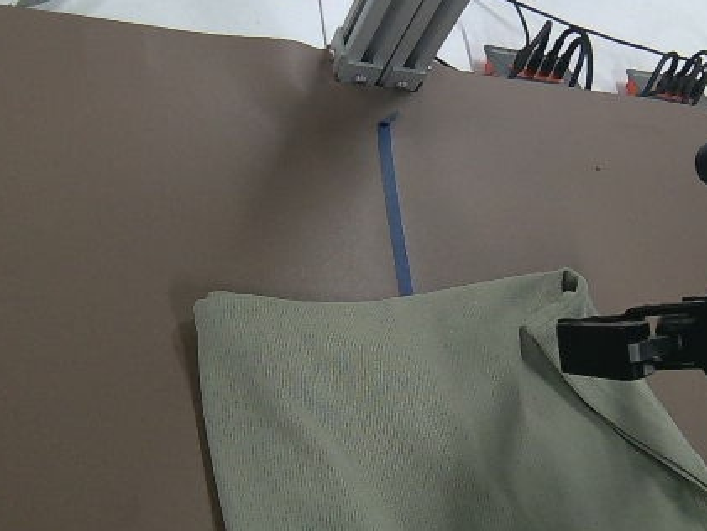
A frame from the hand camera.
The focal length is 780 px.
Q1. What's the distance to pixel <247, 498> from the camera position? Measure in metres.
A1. about 0.424 m

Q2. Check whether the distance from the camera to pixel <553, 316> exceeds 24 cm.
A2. yes

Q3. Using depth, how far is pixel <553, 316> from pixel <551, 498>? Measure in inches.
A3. about 5.1 in

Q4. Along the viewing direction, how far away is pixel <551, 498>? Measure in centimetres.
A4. about 48.1 cm

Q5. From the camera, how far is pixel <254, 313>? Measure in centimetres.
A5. about 47.0 cm

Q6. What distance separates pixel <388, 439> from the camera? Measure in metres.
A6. about 0.465 m

